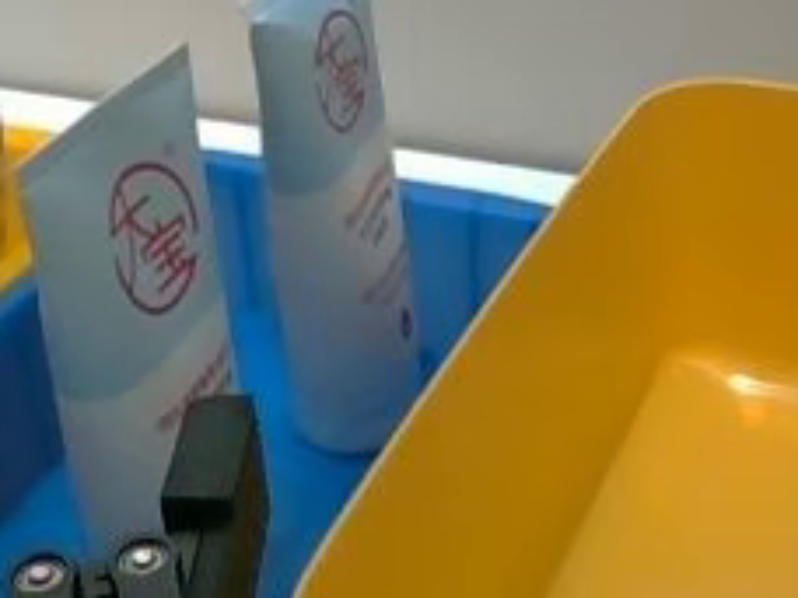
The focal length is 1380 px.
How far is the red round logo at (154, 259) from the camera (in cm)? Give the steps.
Physical size ≈ 3.5 cm
Endpoints: (154, 166), (154, 312)
Size in the image = 312 - 166 = 146 px
Distance from the camera = focal length · physical size / size in the image = 1380 · 3.5 / 146 = 33.1 cm
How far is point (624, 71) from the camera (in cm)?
61.2
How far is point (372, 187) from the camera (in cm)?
42.6
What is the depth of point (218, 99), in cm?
69.8
